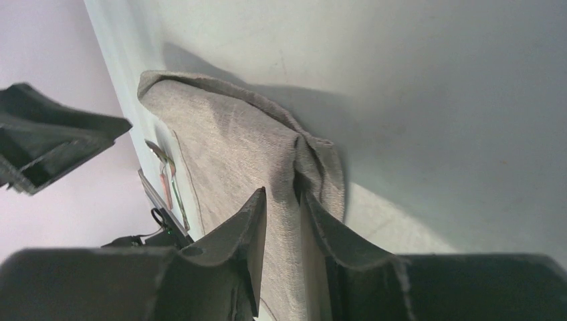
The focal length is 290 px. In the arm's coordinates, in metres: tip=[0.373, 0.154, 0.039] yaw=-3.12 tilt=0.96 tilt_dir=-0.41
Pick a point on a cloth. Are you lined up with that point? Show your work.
Cloth: pixel (249, 150)
Spot straight below the gripper: (286, 191)
Gap right in the image ~ -0.034 m
Gap up in the image ~ 0.011 m
Image right, in the arm's axes = (cos(yaw), sin(yaw)) = (cos(-3.12), sin(-3.12)) = (-1.000, -0.022)
Image up, in the arm's axes = (-sin(yaw), cos(yaw)) = (0.022, -1.000)
Move = gap right * image right + gap up * image up = -0.034 * (-1.000, -0.022) + 0.011 * (0.022, -1.000) = (0.034, -0.010) m
Target = tip + move = (0.373, 0.154) + (0.034, -0.010) = (0.407, 0.144) m
Distance to move = sqrt(0.034**2 + (-0.010)**2) = 0.035 m
Lined up (within 0.02 m)? 0.035 >= 0.02, so no
